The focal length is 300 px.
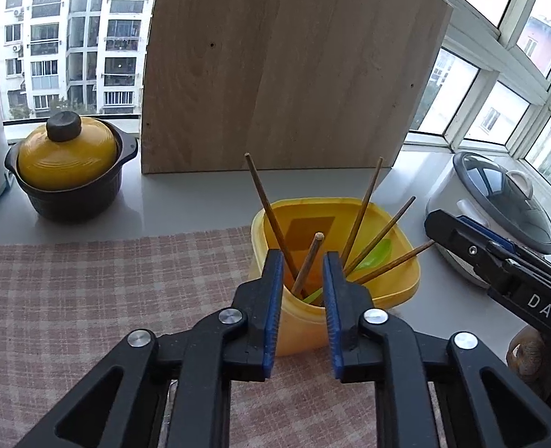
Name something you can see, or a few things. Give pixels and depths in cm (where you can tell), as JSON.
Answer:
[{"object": "large wooden board", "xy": [281, 44], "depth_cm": 37.7}, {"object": "flowered rice cooker", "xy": [493, 198]}, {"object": "pink checked cloth", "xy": [59, 290], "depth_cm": 27.1}, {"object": "green spoon", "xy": [375, 256], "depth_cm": 29.3}, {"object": "yellow plastic container", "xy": [400, 277], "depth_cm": 26.0}, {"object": "yellow-lidded black pot", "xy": [69, 164], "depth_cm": 28.4}]

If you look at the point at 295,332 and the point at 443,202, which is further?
the point at 443,202

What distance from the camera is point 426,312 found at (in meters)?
0.391

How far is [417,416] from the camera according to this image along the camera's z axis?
0.157ft

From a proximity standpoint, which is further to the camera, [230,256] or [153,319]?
[230,256]

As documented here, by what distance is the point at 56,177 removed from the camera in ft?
0.902

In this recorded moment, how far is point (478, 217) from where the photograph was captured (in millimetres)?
375

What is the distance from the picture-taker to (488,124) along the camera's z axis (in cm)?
99.8

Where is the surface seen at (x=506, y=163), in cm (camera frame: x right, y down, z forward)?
(110.3, -25.5, 108.0)

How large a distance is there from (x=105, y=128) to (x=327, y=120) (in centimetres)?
37.4

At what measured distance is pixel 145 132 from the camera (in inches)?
15.47

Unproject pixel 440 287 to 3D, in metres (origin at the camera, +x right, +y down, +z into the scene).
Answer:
(0.270, 0.115, 0.432)

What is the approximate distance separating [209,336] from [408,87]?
61.3 cm

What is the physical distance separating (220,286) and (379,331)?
290mm

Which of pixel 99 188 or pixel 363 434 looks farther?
pixel 99 188

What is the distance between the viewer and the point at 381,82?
0.488 metres

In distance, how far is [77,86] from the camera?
0.406 meters

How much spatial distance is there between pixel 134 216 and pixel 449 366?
0.398 meters
